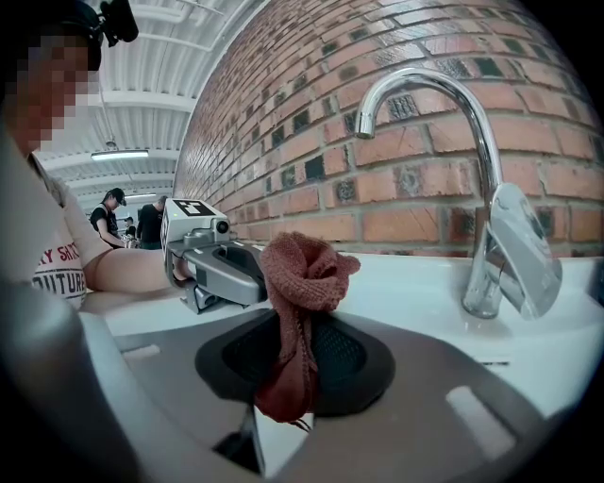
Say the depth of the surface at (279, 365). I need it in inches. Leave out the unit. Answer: 3.4
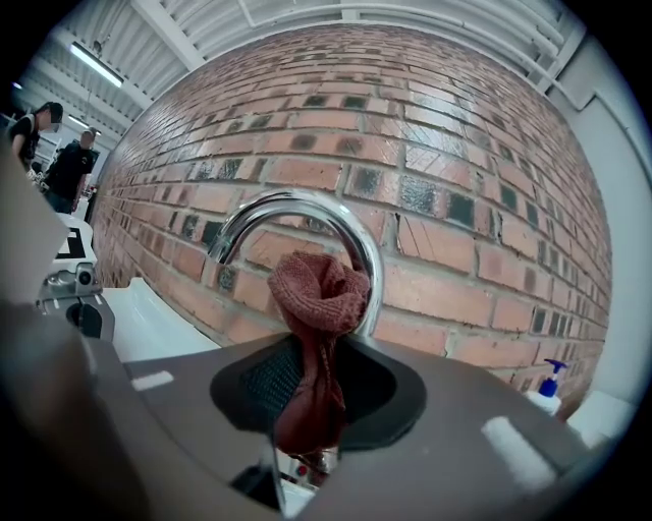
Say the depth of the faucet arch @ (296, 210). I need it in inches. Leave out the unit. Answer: 4.3
